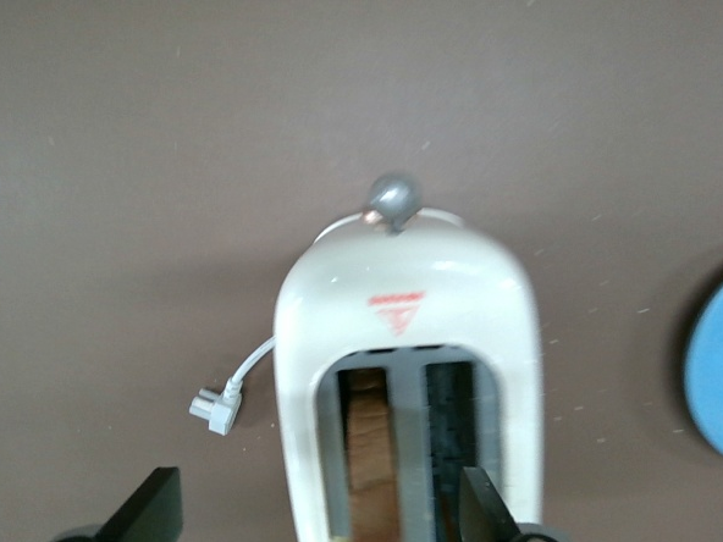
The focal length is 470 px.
Prompt: I'm aiming for the blue plate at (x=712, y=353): left or right from here?
Response: right

Prompt: What's the image-vertical offset of the blue plate from the gripper's line in the wrist camera? (Unit: centimeters)
Response: up: 0.2

